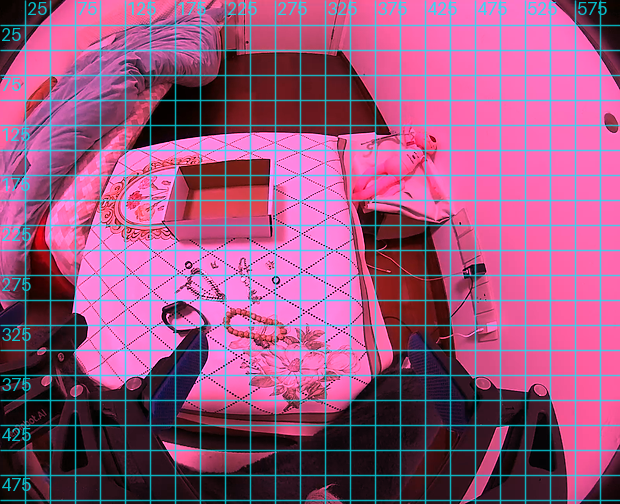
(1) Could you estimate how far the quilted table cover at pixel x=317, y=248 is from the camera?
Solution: About 407 mm.
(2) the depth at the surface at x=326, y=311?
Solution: About 371 mm.
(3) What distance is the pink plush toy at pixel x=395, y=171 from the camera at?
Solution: About 800 mm.
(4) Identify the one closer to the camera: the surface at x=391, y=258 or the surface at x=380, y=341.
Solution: The surface at x=380, y=341.
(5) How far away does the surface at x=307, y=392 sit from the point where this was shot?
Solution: About 322 mm.
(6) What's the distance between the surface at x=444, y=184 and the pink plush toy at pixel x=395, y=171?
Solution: About 193 mm.
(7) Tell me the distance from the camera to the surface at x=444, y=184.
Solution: About 744 mm.
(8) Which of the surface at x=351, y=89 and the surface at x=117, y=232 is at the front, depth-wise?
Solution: The surface at x=117, y=232.
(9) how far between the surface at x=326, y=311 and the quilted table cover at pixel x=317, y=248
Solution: About 108 mm.
